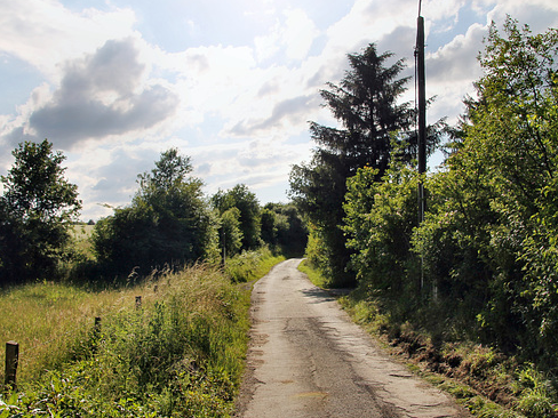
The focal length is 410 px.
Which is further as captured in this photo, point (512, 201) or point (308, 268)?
point (308, 268)

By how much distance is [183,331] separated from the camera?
8.17m

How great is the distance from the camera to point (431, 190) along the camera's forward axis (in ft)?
30.5

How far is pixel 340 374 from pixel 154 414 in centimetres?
343

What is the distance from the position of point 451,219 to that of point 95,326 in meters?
7.39

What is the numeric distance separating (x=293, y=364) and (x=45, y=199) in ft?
73.5

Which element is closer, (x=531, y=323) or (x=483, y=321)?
(x=531, y=323)

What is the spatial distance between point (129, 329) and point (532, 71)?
785 cm

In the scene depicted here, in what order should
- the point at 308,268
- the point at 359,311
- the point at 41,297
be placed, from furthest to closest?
1. the point at 308,268
2. the point at 41,297
3. the point at 359,311

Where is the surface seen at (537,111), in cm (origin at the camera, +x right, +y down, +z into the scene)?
(352, -133, 558)

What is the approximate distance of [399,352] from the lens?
8.81m

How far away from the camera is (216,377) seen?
7.00 metres

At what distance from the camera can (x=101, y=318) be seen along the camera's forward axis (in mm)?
8472

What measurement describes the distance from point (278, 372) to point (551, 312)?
4562 mm

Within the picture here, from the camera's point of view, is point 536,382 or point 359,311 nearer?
point 536,382

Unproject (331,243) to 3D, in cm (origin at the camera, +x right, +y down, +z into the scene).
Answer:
(307, 206, 2419)

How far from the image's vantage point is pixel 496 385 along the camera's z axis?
231 inches

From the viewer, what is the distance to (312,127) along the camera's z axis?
80.9 feet

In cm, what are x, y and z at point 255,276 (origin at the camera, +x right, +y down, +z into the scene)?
(-186, 545, 3289)

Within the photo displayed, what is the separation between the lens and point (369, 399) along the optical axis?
6003 mm

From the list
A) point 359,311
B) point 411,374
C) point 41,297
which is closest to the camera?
point 411,374

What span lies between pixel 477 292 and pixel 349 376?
304cm

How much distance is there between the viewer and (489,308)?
7.13 metres
